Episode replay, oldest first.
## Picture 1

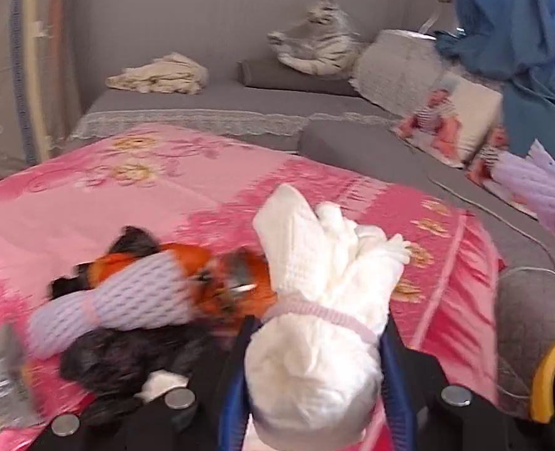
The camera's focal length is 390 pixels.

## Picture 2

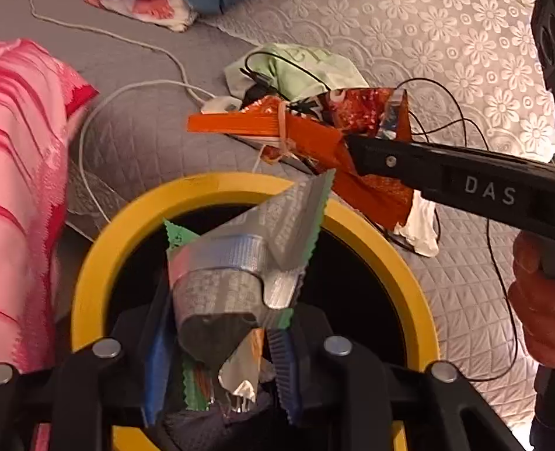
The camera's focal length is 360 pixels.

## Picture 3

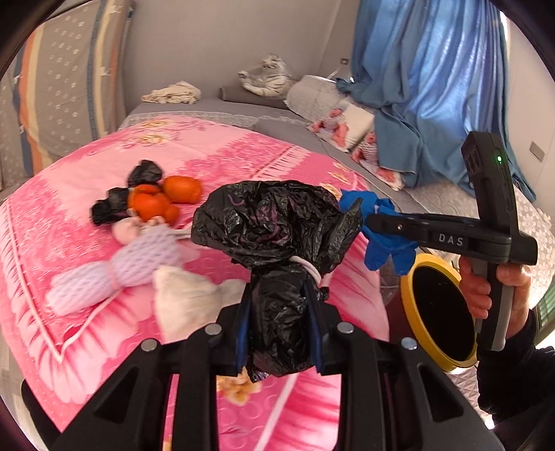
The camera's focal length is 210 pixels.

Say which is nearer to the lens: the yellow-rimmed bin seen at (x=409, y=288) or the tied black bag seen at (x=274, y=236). The tied black bag
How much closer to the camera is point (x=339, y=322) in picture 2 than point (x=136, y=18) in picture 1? 1.64 meters
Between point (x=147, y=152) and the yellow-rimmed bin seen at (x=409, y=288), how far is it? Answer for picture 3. 0.58 meters
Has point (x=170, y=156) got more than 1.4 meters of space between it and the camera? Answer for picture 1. No
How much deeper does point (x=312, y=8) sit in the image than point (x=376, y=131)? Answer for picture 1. 0.47 meters
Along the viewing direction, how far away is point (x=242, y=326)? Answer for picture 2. 0.08 meters
